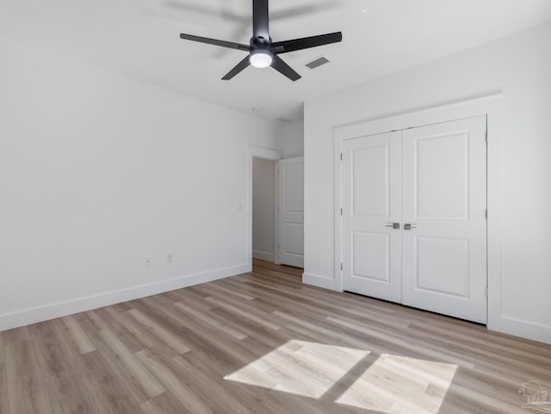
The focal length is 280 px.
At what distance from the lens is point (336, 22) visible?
2.54 m

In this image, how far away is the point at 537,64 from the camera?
2.68m

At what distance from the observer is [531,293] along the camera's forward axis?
8.89 feet

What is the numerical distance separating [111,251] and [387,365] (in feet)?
10.6

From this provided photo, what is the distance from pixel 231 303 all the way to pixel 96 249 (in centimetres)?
176

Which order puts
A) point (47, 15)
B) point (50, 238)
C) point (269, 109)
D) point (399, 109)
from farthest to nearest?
point (269, 109)
point (399, 109)
point (50, 238)
point (47, 15)

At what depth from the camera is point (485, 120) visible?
2.92m

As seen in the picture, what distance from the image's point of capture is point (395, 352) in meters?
2.41

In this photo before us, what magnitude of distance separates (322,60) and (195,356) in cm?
323

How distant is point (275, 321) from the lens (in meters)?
2.98

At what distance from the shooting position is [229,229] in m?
4.80

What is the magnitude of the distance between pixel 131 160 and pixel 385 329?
3.58 metres

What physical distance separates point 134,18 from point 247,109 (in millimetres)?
2470

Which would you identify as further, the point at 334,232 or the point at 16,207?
the point at 334,232

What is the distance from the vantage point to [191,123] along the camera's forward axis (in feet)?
14.0

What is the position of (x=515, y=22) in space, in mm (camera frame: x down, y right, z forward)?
(-1648, 2143, 2621)

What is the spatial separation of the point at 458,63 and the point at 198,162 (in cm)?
350

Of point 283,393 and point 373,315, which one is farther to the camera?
point 373,315

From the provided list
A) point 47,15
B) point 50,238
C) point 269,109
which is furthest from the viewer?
point 269,109

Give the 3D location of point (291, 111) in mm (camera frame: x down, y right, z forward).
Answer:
(-1655, 276, 4927)

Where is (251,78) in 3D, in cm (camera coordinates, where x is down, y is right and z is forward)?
(-165, -32, 360)

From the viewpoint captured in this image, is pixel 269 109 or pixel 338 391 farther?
pixel 269 109

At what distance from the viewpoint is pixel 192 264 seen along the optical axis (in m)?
4.26
